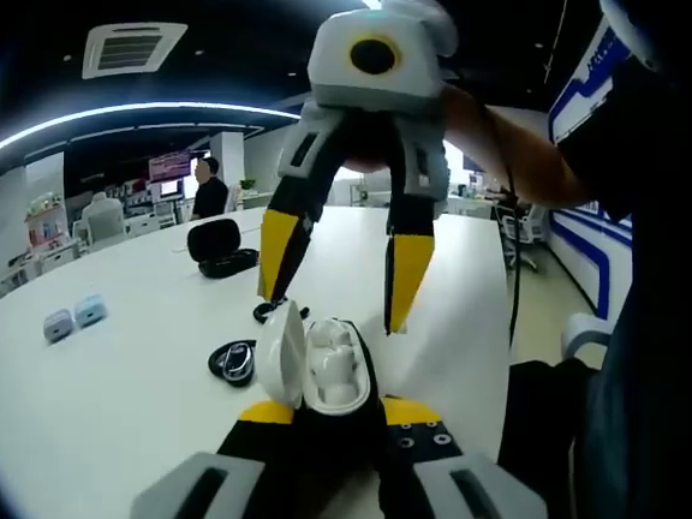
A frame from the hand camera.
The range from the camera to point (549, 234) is 270.5 cm.
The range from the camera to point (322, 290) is 26.0 cm.
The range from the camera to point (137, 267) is 37.4 cm.
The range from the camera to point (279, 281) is 12.5 cm.
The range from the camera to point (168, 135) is 422.2 cm.
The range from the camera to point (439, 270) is 30.4 cm.
